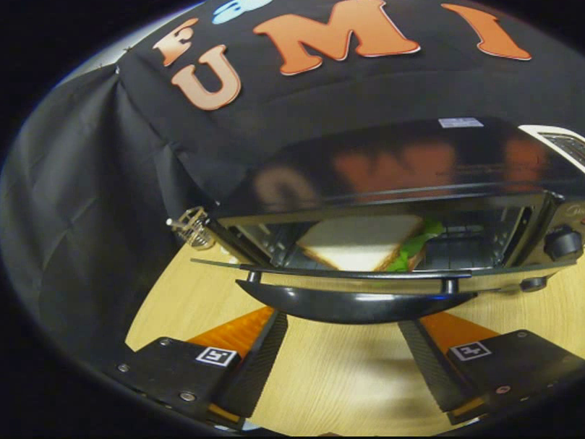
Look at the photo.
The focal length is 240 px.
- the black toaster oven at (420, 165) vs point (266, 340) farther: black toaster oven at (420, 165)
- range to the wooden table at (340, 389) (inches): 8
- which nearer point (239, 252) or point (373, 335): point (373, 335)
